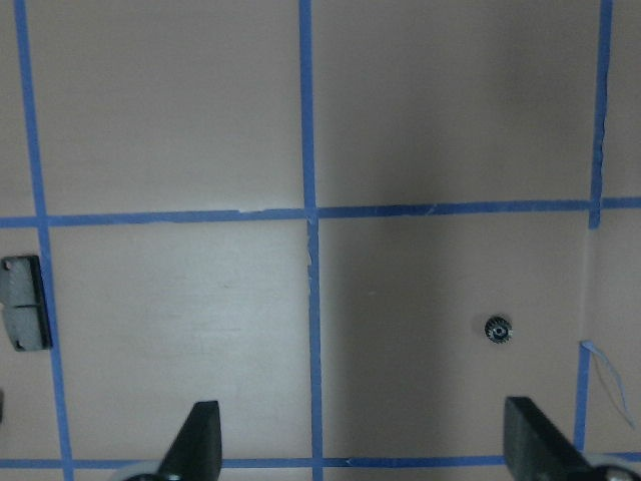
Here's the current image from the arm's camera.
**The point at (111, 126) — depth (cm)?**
40.0 cm.

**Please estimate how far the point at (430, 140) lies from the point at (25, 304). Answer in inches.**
15.2 in.

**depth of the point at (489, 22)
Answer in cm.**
38.0 cm.

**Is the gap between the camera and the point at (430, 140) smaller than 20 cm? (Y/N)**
N.

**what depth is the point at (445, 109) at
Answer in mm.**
390 mm.

